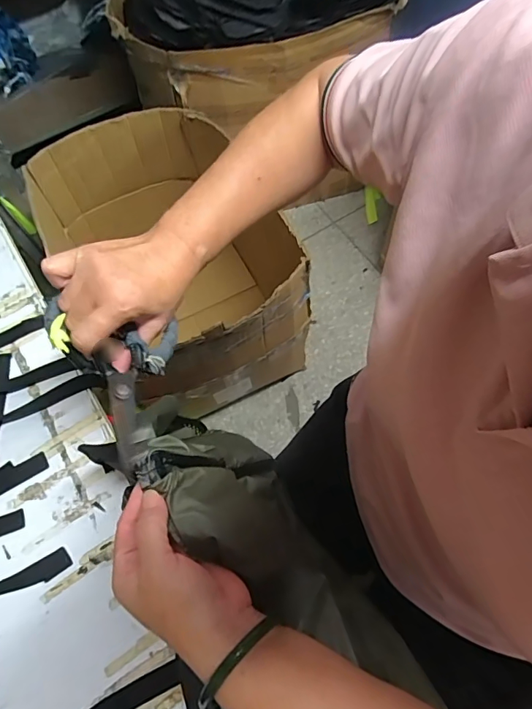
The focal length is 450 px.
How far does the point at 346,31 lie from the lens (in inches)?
40.92

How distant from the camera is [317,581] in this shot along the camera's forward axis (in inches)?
14.17

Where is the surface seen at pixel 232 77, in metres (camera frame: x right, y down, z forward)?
(-0.077, -0.641, 1.047)

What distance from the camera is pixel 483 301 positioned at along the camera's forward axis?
25.8cm

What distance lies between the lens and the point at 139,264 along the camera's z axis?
0.367 metres

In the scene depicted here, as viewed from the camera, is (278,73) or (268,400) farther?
(268,400)

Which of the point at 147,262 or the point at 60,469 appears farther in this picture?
the point at 60,469

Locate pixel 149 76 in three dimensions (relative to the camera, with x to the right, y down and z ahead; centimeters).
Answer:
(-27.8, -66.4, 107.9)

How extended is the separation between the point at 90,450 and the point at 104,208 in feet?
3.095

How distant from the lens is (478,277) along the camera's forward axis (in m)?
0.256

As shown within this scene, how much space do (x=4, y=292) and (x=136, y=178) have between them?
683 millimetres

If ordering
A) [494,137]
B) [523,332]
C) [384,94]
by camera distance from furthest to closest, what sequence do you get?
[384,94], [494,137], [523,332]

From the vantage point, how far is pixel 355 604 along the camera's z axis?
465mm

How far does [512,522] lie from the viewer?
0.852 feet

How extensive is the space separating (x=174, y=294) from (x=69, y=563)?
29.4cm

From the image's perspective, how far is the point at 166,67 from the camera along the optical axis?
3.392ft

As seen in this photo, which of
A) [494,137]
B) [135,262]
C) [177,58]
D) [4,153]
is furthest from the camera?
[4,153]

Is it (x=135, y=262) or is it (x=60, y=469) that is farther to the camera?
(x=60, y=469)

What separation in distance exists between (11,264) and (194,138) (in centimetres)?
63.9

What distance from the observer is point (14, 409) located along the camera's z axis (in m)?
0.517

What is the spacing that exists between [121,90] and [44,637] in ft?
5.532

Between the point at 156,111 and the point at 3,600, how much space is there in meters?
0.985

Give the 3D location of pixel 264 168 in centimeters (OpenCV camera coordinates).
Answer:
(-0.2, -16.2, 39.4)
